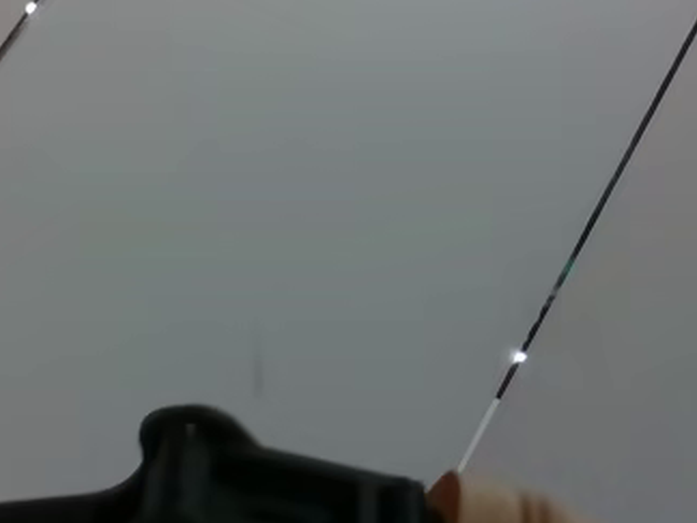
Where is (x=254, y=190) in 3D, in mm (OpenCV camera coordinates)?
(-61, -46, 844)

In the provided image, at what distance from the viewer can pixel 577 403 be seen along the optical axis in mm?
856

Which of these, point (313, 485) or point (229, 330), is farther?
point (229, 330)

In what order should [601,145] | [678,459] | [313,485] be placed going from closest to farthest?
[313,485]
[678,459]
[601,145]

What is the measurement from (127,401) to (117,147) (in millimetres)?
157

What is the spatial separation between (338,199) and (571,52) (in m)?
0.220

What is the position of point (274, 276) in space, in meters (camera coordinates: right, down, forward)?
(-0.048, 0.010, 0.846)

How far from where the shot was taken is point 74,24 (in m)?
0.803

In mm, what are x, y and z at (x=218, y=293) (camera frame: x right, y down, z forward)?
(-83, 21, 830)

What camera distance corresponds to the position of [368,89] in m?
0.883

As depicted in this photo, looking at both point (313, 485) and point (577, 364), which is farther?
point (577, 364)

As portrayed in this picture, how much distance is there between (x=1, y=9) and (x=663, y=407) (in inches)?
18.36

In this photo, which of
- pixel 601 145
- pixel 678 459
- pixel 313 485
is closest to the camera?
pixel 313 485

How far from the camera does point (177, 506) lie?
0.737 ft

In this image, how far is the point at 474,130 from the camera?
916 millimetres

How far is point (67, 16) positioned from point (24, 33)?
0.028 m

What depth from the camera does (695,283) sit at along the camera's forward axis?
839 millimetres

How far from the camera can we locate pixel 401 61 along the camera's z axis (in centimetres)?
89.5

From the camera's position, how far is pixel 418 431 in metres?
0.882

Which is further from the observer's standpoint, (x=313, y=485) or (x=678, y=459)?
(x=678, y=459)

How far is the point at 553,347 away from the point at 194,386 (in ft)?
0.844

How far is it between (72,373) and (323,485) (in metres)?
0.579

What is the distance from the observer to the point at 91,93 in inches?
31.68
